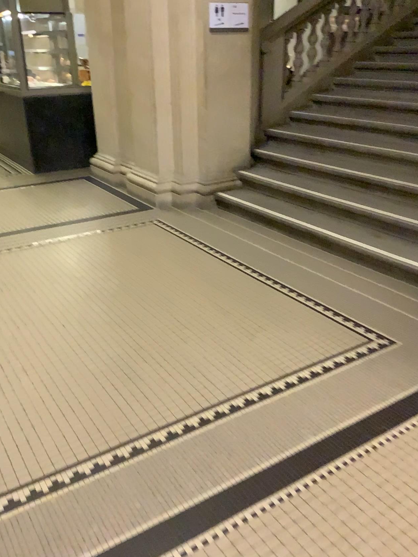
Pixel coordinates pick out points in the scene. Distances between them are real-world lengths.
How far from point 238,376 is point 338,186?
8.71 feet

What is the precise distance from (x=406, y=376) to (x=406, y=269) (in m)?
1.26

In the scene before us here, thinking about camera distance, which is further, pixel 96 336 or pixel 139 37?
pixel 139 37

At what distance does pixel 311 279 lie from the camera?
363 centimetres

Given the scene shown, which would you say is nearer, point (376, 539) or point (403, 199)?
point (376, 539)

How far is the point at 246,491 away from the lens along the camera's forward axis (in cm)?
190

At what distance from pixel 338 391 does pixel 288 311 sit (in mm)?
832

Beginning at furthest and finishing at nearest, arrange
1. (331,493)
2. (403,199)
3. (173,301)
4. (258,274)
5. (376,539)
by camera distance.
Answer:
(403,199)
(258,274)
(173,301)
(331,493)
(376,539)

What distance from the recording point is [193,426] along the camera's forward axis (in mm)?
2237

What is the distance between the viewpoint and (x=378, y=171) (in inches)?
175

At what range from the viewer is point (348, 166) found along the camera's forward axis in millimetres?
4626

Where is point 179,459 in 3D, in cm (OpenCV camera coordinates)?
(-12, 69, 206)

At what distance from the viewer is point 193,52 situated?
15.8ft

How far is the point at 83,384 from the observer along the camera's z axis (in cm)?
253

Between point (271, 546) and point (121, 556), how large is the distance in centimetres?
47

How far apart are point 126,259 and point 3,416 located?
6.19ft

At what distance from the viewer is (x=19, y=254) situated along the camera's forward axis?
4135 millimetres

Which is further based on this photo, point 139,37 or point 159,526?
point 139,37

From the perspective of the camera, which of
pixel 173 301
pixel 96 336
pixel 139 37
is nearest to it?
pixel 96 336

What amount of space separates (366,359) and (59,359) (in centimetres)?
157

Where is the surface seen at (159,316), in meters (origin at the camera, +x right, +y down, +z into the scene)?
(-0.30, 0.23, 3.17)

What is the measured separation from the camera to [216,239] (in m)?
4.41

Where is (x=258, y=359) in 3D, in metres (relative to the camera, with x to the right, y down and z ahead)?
(0.25, 0.41, 2.72)
